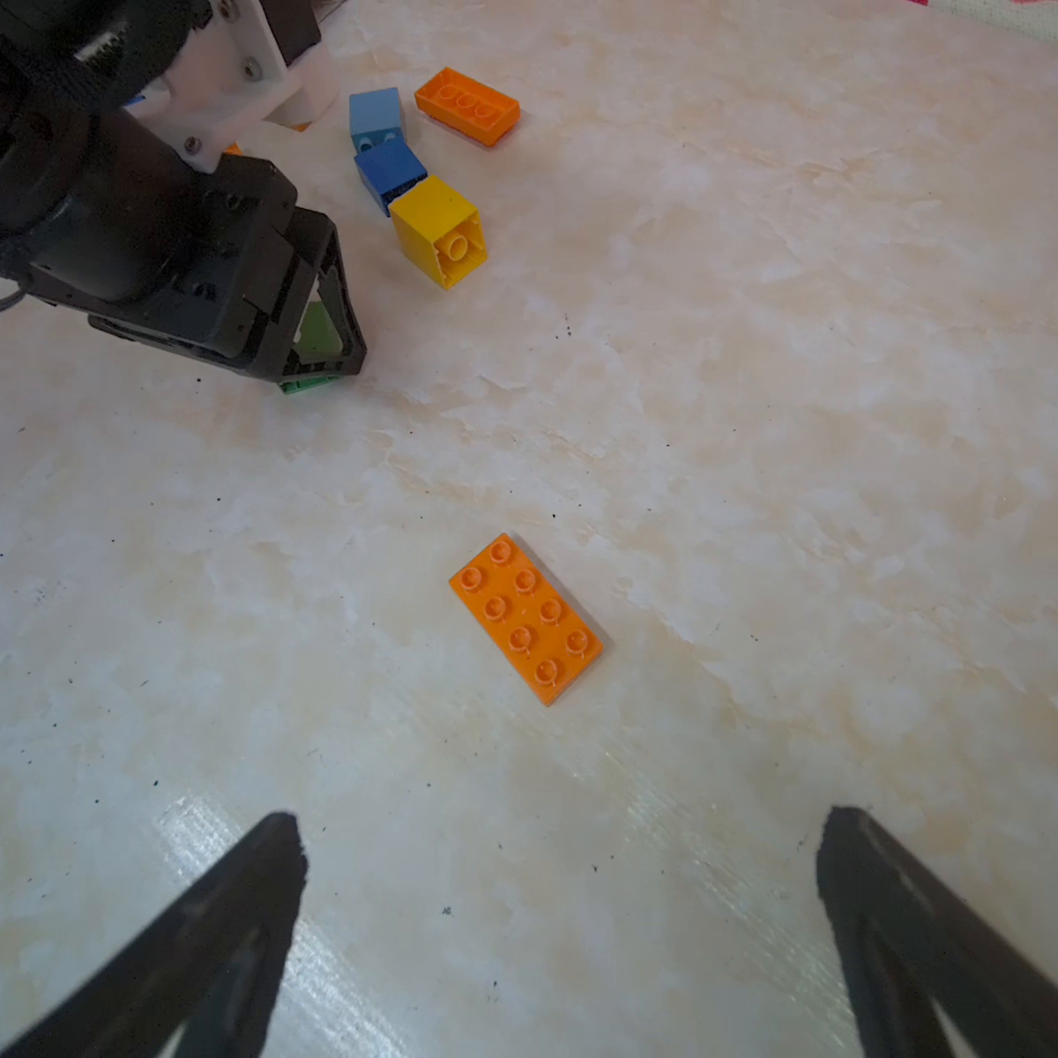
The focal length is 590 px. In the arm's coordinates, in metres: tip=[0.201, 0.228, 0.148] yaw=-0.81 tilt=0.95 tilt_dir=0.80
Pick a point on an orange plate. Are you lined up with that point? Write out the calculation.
Orange plate: at (525, 614)
Where the gripper would land, going straight down: (580, 845)
Gap right in the image ≈ -0.021 m
Gap up in the image ≈ 0.079 m
Image right, in the arm's axes = (cos(yaw), sin(yaw)) = (cos(-0.81), sin(-0.81)) = (0.689, -0.724)
Image up, in the arm's axes = (-sin(yaw), cos(yaw)) = (0.724, 0.689)
Move = gap right × image right + gap up × image up = -0.021 × (0.689, -0.724) + 0.079 × (0.724, 0.689) = (0.043, 0.070) m
Goal = tip + move = (0.201, 0.228) + (0.043, 0.070) = (0.244, 0.298) m
Distance to move = √(0.043² + 0.070²) = 0.082 m
Lined up (within 0.02 m)? 0.082 ≥ 0.02, so no
